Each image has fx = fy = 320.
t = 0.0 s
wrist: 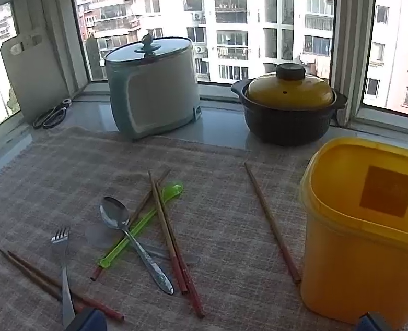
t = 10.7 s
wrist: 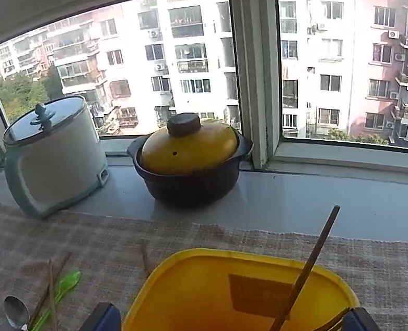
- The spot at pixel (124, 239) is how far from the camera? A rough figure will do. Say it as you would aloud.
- four hundred forty-five millimetres
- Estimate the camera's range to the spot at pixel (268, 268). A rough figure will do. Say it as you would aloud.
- two hundred thirteen millimetres
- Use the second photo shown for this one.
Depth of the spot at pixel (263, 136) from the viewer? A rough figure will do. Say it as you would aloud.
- five hundred twenty-six millimetres
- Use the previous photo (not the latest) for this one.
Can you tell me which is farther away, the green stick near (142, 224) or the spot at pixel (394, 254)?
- the green stick near (142, 224)
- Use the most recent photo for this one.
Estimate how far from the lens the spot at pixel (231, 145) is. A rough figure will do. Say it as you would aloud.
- four hundred sixty-five millimetres
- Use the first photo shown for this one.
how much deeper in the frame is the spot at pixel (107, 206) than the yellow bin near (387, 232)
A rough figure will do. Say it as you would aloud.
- two hundred twenty-seven millimetres
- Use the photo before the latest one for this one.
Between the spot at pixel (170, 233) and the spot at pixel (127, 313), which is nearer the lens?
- the spot at pixel (127, 313)
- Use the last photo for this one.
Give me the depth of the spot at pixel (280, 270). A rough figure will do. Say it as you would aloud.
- two hundred ten millimetres
